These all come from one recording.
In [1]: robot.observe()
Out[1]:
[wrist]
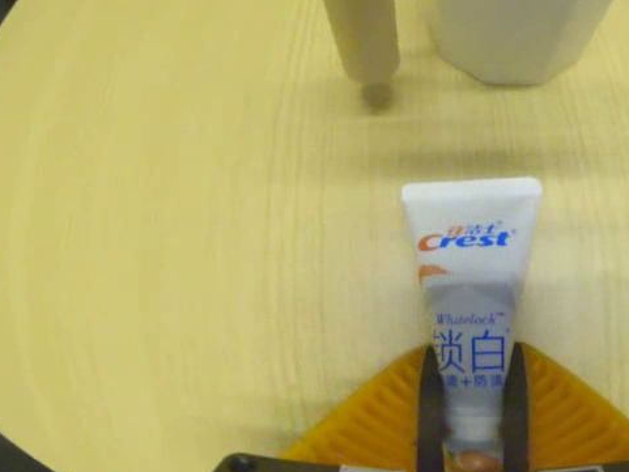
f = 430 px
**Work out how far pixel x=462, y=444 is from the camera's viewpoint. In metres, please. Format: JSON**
{"value_m": 0.112}

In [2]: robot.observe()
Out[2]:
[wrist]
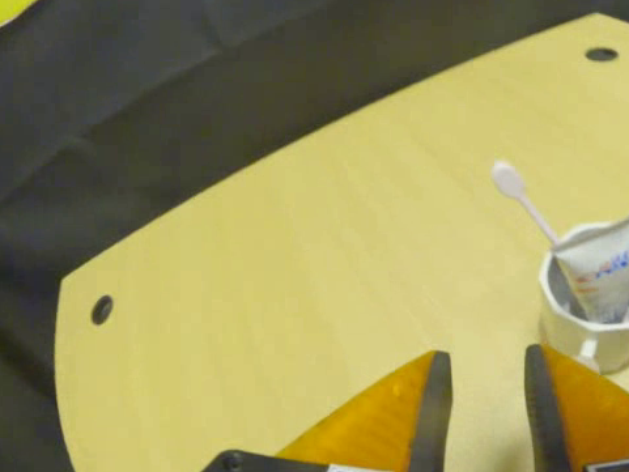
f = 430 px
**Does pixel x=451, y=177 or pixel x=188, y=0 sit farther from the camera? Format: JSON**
{"value": "pixel x=188, y=0"}

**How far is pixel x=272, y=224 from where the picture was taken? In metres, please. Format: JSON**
{"value_m": 0.389}

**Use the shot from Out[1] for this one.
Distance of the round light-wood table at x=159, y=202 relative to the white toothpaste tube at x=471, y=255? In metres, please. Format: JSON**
{"value_m": 0.127}

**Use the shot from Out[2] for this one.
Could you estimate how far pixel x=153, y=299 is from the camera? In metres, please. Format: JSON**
{"value_m": 0.403}

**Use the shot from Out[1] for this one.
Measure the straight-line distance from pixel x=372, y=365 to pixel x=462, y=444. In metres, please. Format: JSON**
{"value_m": 0.042}

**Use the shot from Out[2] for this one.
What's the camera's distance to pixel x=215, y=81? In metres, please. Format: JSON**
{"value_m": 0.475}

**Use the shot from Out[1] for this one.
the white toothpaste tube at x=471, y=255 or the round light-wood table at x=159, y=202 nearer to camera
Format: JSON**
{"value": "white toothpaste tube"}

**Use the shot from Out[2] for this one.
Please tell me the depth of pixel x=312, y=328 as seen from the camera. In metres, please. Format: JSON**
{"value_m": 0.304}

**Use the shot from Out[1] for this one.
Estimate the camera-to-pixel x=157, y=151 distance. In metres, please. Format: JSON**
{"value_m": 0.175}

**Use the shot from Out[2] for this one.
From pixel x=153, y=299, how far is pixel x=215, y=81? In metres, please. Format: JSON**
{"value_m": 0.290}

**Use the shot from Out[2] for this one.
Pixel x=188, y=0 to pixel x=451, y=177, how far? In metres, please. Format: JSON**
{"value_m": 0.376}

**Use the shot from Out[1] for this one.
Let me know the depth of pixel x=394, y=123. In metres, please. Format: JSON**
{"value_m": 0.143}

